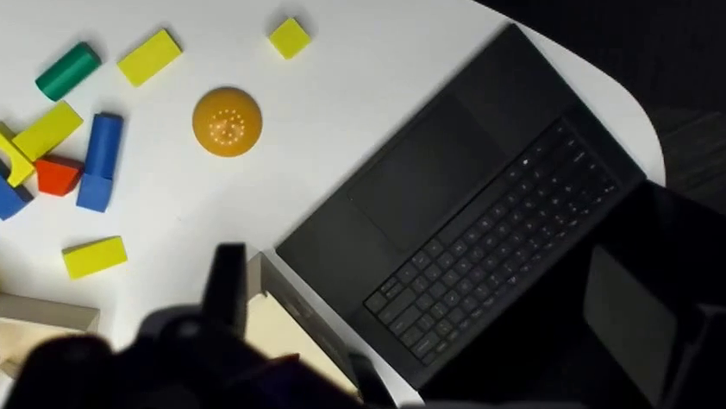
Input: What is the depth value of the surface at (394, 216) in inches?
Output: 26.7
Input: how much deeper in the frame is the surface at (684, 110) than the surface at (128, 14)
I need it in inches.
Output: 40.5
Input: What's the depth of the surface at (348, 72) in this frame in inches?
Output: 25.9
Input: How far off is the surface at (130, 217) from whoever took this picture in inches?
Output: 25.4
Input: distance camera the surface at (87, 70)
I need it in inches.
Output: 23.5
Input: Find the real distance, not the image one, between the surface at (684, 110) and the surface at (115, 223). I need it in inches.
Output: 57.6
Input: How far away does the surface at (115, 223) sit from the point where this was shot in inches?
Output: 25.4
